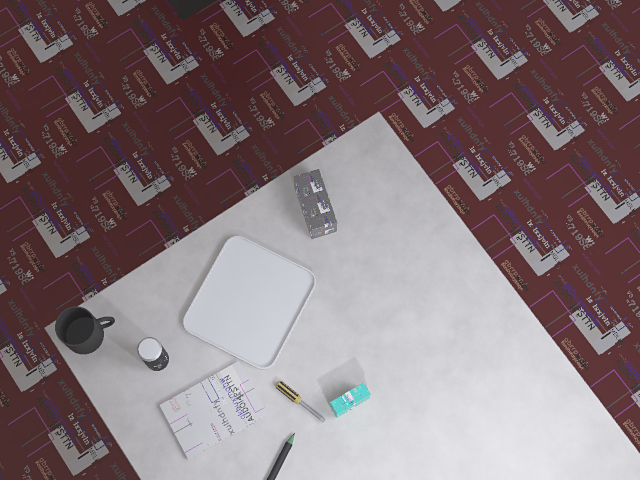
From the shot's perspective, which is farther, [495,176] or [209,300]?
[495,176]

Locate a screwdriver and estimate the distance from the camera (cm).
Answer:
(296, 398), 243.4 cm

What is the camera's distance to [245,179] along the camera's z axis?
3.38 meters

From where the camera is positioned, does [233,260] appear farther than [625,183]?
No

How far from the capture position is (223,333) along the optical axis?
2491 millimetres

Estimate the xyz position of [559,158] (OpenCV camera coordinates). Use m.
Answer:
(0.744, -0.253, 3.409)

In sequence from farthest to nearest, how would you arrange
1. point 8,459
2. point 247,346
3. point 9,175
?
point 9,175
point 8,459
point 247,346

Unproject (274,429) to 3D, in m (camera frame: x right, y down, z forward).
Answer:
(-0.101, 0.420, 2.434)

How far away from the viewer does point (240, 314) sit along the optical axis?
2504 mm

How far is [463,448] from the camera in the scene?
2425 millimetres

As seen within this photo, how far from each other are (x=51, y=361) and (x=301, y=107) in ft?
3.57

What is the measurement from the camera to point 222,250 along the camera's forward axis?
99.82 inches

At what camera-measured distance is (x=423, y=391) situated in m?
2.46

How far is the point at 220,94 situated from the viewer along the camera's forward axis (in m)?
3.46

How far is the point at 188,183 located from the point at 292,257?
0.93m

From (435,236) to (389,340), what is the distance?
0.888 ft

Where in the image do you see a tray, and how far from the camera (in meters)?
(250,302), 2.512 meters

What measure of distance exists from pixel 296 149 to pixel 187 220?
404 mm

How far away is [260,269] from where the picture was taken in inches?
99.75
